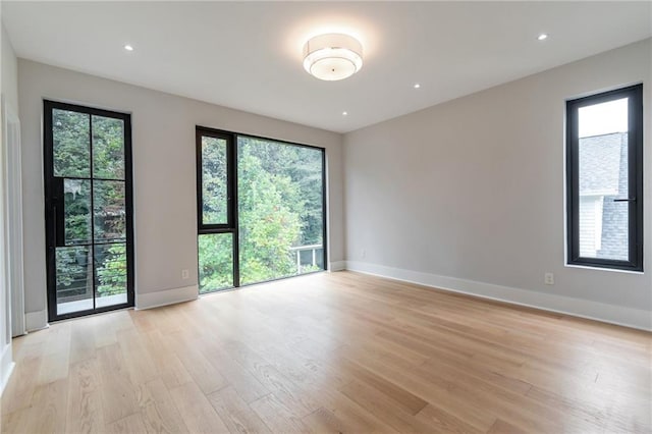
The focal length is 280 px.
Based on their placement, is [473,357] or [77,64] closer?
[473,357]

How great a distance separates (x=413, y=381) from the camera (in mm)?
1961

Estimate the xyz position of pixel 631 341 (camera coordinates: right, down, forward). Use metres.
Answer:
(2.67, 1.09, 2.48)

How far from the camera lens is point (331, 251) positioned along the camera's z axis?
18.7ft

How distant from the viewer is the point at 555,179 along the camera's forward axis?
3238 mm

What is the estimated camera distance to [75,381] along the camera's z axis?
202 centimetres

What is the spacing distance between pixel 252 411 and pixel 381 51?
10.4 ft

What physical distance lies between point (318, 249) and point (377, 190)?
1.70 m

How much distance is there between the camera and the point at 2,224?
212 centimetres

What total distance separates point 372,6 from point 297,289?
3.58 meters

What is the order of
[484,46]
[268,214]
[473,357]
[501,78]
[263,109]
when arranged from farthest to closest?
1. [268,214]
2. [263,109]
3. [501,78]
4. [484,46]
5. [473,357]

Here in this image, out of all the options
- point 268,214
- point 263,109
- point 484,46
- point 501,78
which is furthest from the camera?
point 268,214

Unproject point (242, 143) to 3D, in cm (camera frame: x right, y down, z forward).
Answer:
(-137, -122, 468)

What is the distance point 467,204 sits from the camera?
4.02 meters

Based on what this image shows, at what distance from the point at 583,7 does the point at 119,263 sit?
5249mm

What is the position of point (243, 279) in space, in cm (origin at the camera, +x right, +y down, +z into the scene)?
(-147, 112, 506)

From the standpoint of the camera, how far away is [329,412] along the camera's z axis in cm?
167

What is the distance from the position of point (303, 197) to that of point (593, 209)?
4472 millimetres

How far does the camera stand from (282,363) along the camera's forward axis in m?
2.23

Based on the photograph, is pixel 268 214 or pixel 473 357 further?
pixel 268 214

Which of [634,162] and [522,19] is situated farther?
[634,162]

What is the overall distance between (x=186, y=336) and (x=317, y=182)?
3759 millimetres

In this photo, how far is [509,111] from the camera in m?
3.56
